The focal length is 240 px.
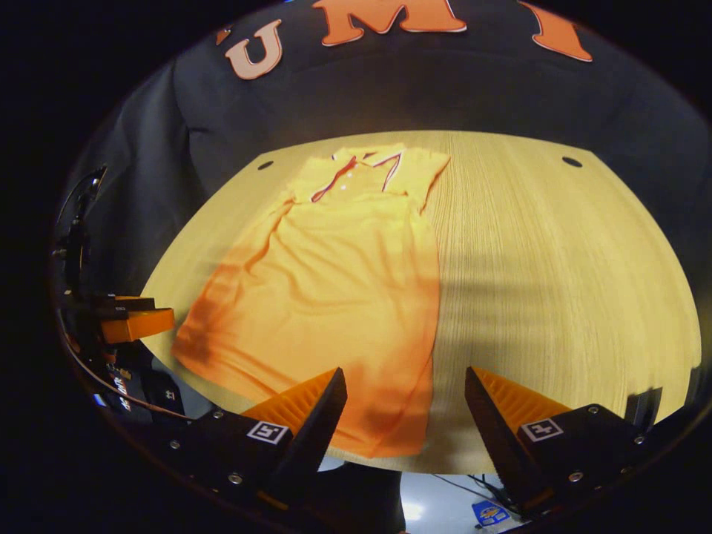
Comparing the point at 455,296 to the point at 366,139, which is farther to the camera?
the point at 366,139

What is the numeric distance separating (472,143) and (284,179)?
46.0cm

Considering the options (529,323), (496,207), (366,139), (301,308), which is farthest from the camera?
(366,139)

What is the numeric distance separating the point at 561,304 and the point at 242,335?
346mm

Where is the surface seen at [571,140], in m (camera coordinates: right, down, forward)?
(0.576, -0.427, 0.364)

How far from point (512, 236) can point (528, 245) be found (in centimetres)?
2.5

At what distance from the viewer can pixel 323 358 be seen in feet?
0.666

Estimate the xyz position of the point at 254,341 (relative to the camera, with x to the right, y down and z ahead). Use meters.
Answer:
(-0.114, 0.089, 0.232)

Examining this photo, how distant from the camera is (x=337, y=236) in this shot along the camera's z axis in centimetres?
30.1

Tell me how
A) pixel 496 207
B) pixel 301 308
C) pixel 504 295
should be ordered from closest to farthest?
pixel 504 295 < pixel 301 308 < pixel 496 207

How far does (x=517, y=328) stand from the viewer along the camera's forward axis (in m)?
0.174

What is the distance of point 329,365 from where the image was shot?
0.649 feet

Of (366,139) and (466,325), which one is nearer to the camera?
(466,325)

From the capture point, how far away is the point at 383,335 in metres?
0.205

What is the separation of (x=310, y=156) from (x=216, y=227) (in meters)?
0.325

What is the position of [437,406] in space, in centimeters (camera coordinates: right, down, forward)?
(6.0, 13.0, 15.4)

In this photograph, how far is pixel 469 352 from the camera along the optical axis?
6.94 inches

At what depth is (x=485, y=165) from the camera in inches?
14.56

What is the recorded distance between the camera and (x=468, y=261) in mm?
238

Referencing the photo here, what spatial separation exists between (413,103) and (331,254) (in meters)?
0.542

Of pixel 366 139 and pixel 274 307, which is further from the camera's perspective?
pixel 366 139

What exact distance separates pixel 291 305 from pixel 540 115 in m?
0.735

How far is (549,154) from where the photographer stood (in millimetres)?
367
